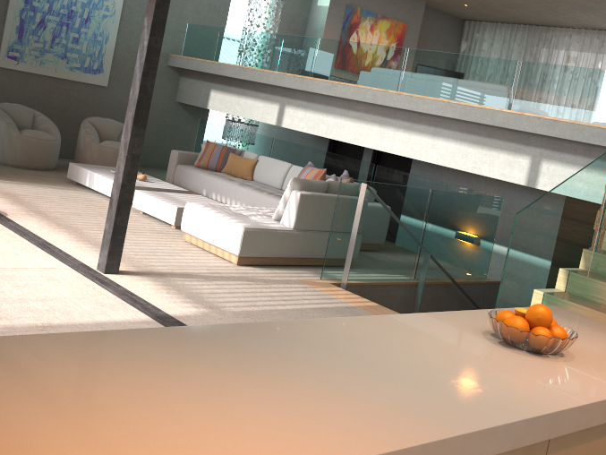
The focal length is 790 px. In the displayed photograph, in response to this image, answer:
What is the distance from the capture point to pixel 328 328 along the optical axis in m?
2.52

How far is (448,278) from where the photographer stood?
8.57 m

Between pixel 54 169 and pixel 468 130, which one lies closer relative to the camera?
pixel 468 130

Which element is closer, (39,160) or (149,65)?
(149,65)

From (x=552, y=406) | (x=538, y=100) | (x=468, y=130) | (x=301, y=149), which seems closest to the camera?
(x=552, y=406)

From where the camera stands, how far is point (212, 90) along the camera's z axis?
42.2 feet

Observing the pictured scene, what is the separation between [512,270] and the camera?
576cm

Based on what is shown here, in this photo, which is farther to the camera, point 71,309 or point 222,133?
point 222,133

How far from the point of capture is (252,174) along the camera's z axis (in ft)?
36.7

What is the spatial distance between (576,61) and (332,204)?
394 inches

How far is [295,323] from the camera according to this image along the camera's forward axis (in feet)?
8.21

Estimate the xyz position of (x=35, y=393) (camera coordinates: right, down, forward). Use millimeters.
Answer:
(-530, 327, 1651)

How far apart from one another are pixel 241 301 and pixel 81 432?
468 centimetres

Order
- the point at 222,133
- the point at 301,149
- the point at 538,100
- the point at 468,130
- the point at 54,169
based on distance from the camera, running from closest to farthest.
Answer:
the point at 538,100
the point at 468,130
the point at 54,169
the point at 301,149
the point at 222,133

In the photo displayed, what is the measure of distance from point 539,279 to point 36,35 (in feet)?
28.8

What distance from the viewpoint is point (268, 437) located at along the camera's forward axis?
165 centimetres

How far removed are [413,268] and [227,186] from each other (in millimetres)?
3094

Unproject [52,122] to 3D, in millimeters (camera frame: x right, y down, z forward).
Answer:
(-3548, -1502, 11406)

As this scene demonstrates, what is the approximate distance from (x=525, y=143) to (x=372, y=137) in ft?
7.55

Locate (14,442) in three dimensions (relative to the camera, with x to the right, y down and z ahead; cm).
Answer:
(-49, 37, 144)

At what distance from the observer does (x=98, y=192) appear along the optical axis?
10.1m

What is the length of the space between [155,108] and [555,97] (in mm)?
7415

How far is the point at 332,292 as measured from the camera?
7.09m
